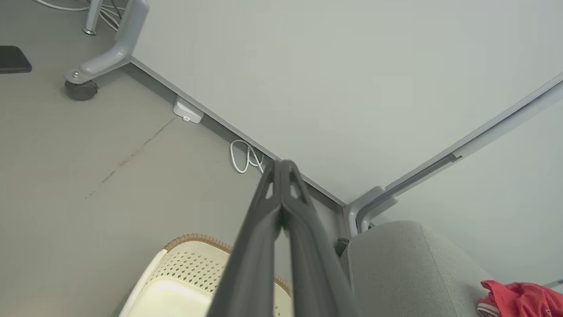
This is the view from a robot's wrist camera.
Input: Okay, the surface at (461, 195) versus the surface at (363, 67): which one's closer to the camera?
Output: the surface at (363, 67)
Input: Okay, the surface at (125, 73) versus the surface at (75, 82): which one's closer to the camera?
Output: the surface at (75, 82)
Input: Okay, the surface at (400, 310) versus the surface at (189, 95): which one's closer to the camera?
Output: the surface at (400, 310)
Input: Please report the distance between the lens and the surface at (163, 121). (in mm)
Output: approximately 724 millimetres
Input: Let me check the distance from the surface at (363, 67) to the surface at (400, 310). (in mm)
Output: approximately 586 millimetres
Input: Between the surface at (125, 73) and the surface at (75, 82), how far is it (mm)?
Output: approximately 216 millimetres
